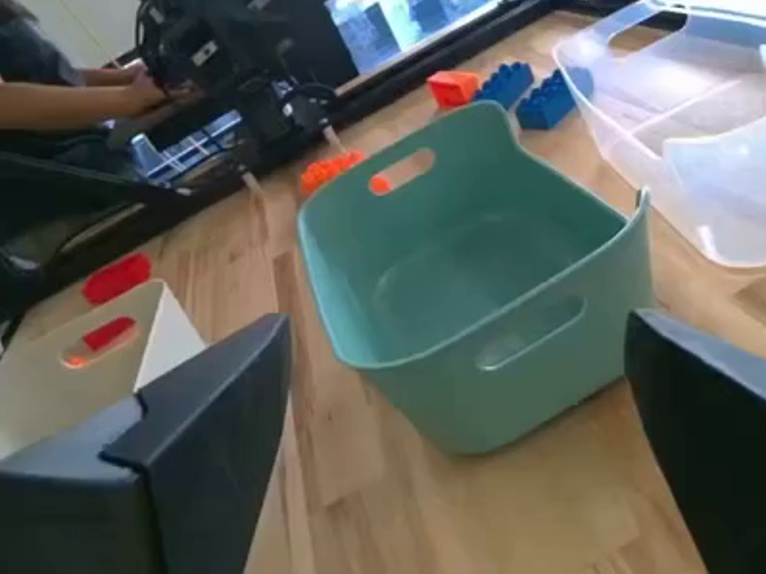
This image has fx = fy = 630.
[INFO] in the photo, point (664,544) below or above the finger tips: below
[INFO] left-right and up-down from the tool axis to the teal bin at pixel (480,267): 0.04 m right, then 0.10 m down
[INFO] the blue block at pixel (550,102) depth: 0.50 m
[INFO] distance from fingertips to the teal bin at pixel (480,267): 0.29 m
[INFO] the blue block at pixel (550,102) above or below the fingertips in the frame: above
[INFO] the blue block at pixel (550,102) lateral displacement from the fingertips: 0.11 m right
